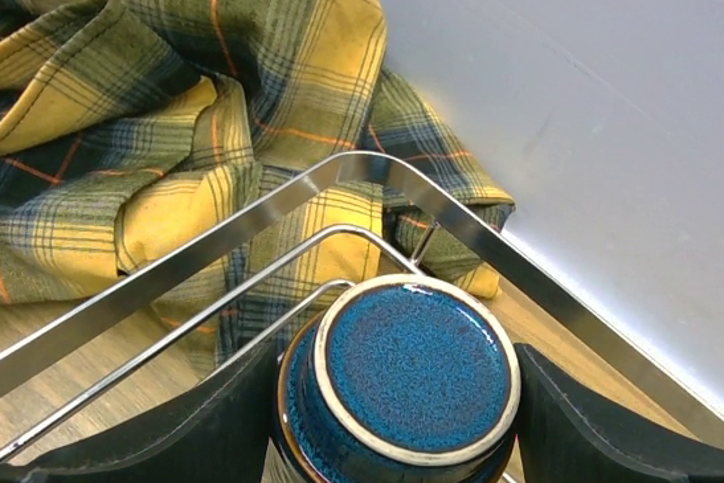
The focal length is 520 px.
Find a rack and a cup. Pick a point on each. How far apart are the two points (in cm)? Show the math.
Rack: at (89, 319), depth ≈ 12.3 cm
Cup: at (399, 392), depth ≈ 11.2 cm
Offset across the image ≈ 7.6 cm
Depth offset = 12.3 - 11.2 = 1.1 cm
Straight-line distance = √(offset across the image² + depth offset²) = √(7.6² + 1.1²) = 7.7 cm
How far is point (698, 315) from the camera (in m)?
0.287
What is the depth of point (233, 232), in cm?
14.8
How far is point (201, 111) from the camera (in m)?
0.248
